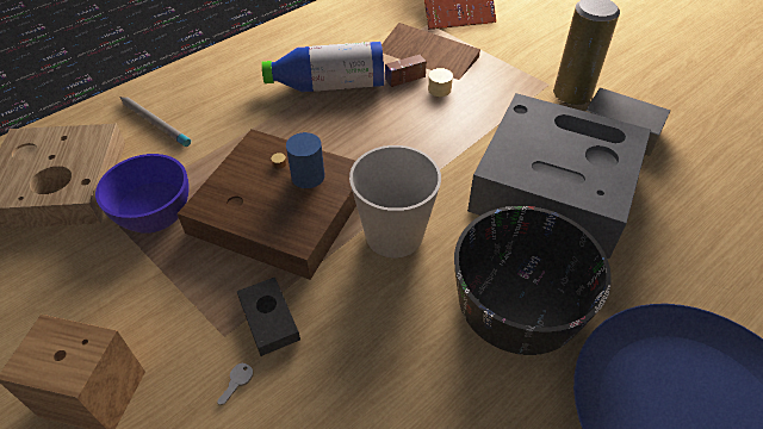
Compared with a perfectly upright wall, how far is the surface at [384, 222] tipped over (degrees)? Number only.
9
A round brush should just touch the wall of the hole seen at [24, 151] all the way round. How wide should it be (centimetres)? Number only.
2.8
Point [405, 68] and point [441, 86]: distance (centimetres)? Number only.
5.8
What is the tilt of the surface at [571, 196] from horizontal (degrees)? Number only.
0
